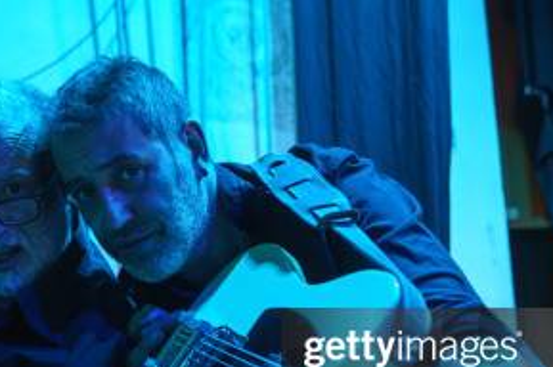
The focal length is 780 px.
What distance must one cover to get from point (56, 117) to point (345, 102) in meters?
1.22

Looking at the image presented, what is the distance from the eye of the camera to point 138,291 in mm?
1236

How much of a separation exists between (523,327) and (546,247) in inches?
45.7

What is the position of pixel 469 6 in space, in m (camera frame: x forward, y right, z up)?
(3.15, 0.72, 0.67)

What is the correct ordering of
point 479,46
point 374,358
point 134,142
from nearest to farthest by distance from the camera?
1. point 374,358
2. point 134,142
3. point 479,46

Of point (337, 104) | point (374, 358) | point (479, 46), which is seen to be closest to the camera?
point (374, 358)

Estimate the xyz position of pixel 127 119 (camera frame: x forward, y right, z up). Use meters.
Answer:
(1.10, -0.21, 0.09)

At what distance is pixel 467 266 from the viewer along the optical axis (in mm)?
2716

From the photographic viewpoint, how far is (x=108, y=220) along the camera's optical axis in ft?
3.53

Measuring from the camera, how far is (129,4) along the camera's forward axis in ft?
7.81

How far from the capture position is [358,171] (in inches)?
48.9

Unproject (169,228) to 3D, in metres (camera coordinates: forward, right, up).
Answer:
(1.09, -0.15, -0.06)

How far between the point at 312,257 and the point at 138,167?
0.90ft

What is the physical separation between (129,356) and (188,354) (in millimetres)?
169

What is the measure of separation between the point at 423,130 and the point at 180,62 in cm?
75

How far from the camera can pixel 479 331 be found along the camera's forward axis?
92 cm

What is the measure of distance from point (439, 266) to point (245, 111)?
151 cm

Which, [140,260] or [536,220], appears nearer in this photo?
[140,260]

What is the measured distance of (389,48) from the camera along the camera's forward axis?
2.30 metres

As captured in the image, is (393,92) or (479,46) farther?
(479,46)

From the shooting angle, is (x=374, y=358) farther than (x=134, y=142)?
No

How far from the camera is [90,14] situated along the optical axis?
2309 mm

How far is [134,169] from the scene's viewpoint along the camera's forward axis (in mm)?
1090
